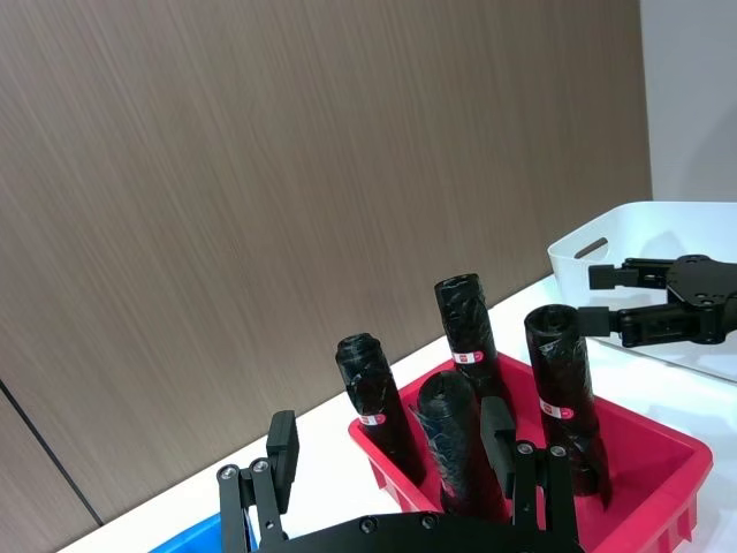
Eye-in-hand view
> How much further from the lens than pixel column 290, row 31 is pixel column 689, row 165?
26.4 cm
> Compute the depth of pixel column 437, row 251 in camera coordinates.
65.8 cm
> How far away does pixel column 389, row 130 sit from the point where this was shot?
59.0 cm
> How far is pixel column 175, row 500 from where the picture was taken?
52.4 cm
